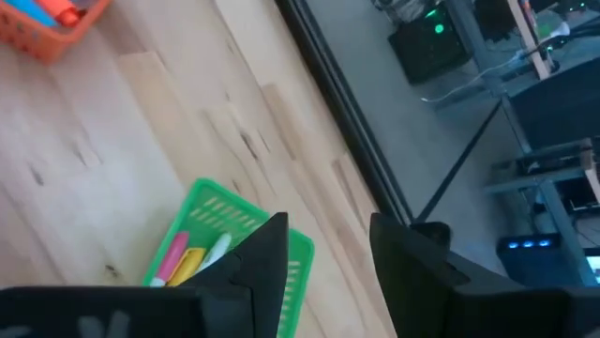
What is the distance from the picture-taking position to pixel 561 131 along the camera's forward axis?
10.767ft

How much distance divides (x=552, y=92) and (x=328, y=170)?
403.2 cm

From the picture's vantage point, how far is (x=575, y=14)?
90.26 inches

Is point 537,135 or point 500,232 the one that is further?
point 537,135

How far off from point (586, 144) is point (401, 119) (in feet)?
6.43

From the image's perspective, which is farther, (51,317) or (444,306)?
(444,306)

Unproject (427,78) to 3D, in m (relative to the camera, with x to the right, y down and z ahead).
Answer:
(1.066, -0.782, 2.574)

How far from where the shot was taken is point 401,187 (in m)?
2.07

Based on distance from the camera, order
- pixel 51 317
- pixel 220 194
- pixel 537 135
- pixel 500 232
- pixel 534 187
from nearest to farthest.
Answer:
pixel 51 317
pixel 220 194
pixel 534 187
pixel 500 232
pixel 537 135

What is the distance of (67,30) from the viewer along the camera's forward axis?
197 millimetres

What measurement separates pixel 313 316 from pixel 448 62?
8.554 ft

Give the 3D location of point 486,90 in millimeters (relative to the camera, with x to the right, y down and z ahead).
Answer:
(1632, -706, 2670)

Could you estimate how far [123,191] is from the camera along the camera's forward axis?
22.2cm

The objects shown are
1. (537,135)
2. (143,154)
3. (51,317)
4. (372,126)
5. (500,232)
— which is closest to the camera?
(51,317)

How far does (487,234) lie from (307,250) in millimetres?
3142

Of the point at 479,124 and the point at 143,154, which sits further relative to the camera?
the point at 479,124

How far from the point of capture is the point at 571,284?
258.5 centimetres

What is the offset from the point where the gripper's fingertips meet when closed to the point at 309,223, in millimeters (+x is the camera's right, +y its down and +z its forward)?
(-2, 40, 223)

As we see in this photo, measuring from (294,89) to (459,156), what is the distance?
2.92 meters

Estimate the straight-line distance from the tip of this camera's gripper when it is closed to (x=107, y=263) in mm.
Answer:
177

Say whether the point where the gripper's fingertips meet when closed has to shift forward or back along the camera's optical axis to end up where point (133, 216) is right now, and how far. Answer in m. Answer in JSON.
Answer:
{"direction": "forward", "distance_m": 0.113}

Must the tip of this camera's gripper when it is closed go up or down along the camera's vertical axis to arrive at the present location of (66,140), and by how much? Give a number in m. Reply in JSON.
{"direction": "up", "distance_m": 0.039}

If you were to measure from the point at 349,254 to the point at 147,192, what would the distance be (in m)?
0.23

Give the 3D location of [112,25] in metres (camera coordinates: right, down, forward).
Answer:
(-0.156, -0.119, 0.248)

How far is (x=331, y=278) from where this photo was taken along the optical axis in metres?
0.33

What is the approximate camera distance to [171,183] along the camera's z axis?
0.807 feet

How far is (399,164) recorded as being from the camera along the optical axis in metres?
2.13
